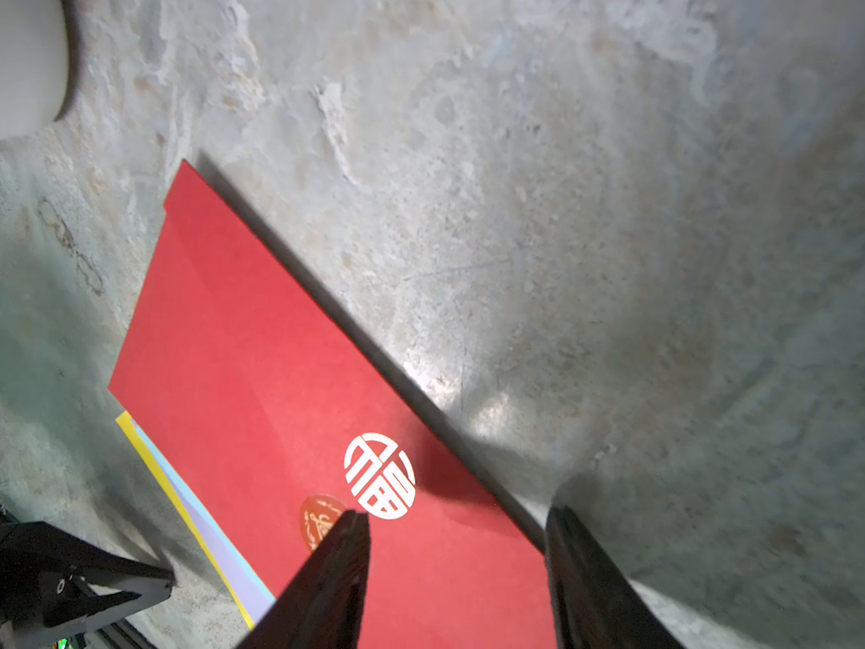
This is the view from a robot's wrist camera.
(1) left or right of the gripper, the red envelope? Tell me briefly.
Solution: Left for the red envelope.
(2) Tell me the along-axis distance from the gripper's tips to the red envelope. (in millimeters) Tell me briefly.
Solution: 42 millimeters along the approach axis.
